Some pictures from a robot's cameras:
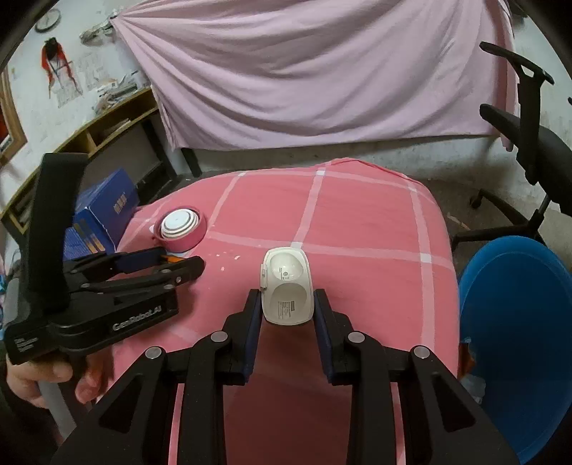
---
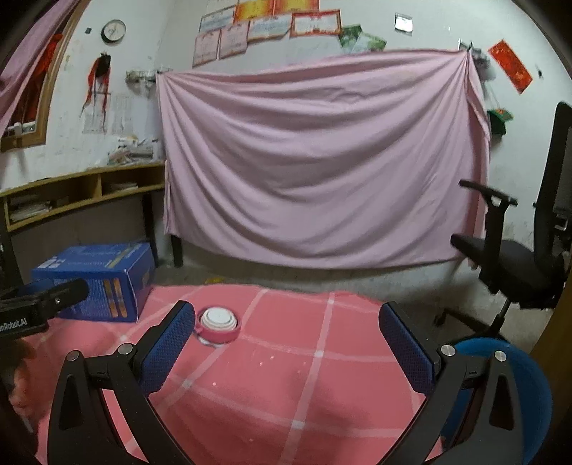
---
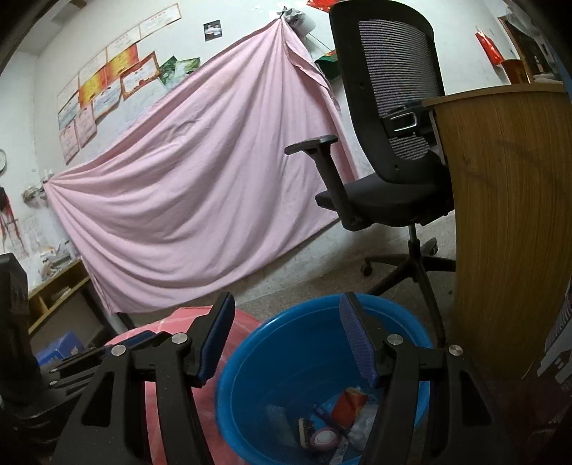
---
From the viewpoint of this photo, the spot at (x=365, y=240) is 117.1 cm away.
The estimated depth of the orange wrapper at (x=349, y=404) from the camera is 32.6 cm.
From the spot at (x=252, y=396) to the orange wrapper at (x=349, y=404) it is 21.2 cm.
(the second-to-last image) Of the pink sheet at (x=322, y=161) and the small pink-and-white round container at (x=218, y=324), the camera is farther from the pink sheet.
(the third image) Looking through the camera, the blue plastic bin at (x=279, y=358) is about 31.4 cm away.
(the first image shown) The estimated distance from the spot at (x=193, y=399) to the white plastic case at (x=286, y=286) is 8.1 cm.
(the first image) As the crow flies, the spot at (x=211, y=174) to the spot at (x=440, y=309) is 142.1 cm.
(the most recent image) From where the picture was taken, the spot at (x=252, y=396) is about 25.4 cm away.
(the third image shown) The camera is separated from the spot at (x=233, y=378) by 24.8 cm.
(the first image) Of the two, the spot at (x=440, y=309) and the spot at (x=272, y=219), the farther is the spot at (x=272, y=219).
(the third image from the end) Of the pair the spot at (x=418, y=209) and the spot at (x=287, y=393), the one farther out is the spot at (x=418, y=209).
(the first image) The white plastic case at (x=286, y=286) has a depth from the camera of 12.0 cm.
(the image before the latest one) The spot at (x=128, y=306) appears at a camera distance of 21.4 cm.
